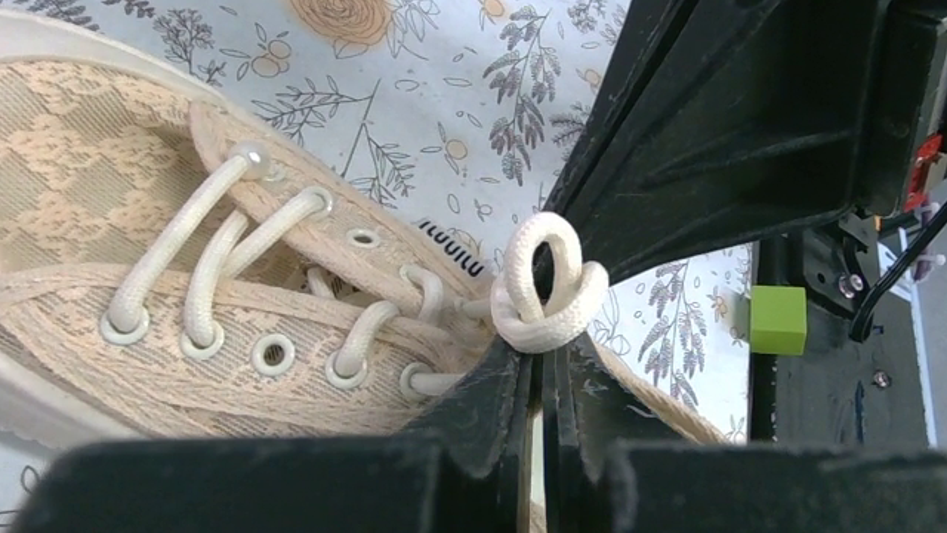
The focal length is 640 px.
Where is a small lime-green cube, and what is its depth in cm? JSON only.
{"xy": [777, 302], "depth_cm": 30.8}
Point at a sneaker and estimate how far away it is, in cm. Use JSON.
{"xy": [127, 323], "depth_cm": 13.0}
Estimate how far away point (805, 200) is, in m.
0.154
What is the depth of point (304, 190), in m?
0.165
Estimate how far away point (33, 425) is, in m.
0.135
